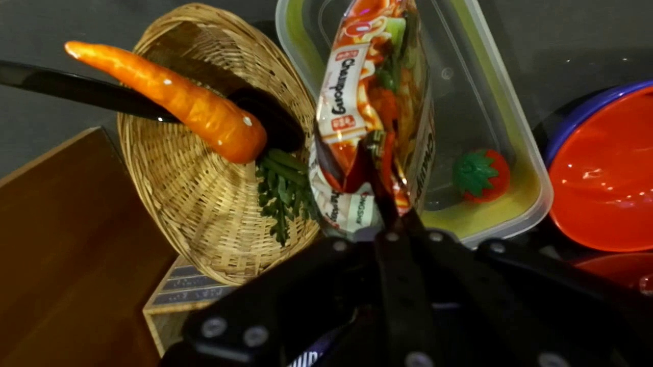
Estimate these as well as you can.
the spot at (290, 175) distance from lens:
0.307 m.
depth reading for the spot at (286, 270):
0.107 m.
point-to-point distance the spot at (538, 347)–the spot at (18, 43):
0.439 m.
depth to the spot at (538, 347):
0.072 m.
the spot at (482, 165) depth value:
0.305 m.
